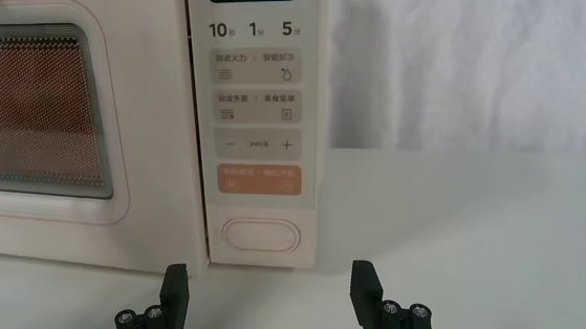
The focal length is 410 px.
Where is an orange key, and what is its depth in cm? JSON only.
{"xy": [259, 178], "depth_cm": 29.0}
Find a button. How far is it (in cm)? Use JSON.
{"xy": [261, 233], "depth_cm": 30.6}
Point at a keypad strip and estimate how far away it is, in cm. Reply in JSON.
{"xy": [253, 93], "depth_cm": 26.8}
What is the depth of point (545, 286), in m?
0.31
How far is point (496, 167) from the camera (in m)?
0.49
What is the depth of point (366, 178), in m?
0.47
